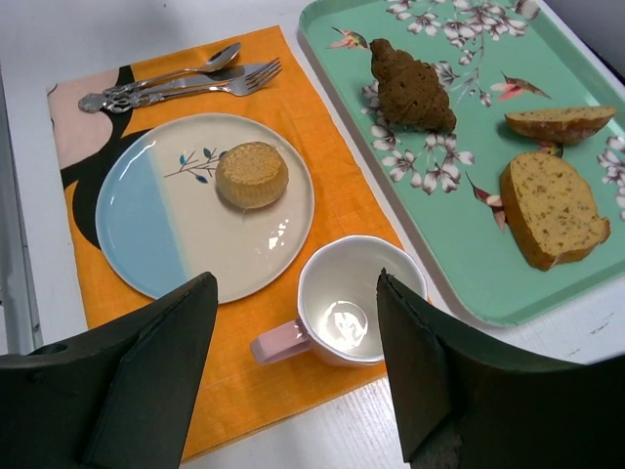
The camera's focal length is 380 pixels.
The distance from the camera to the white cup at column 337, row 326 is 331 millimeters.
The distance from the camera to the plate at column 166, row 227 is 365 millimeters.
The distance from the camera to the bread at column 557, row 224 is 360 millimeters.
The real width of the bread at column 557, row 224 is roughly 90 millimeters.
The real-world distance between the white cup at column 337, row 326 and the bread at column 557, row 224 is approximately 232 millimeters.
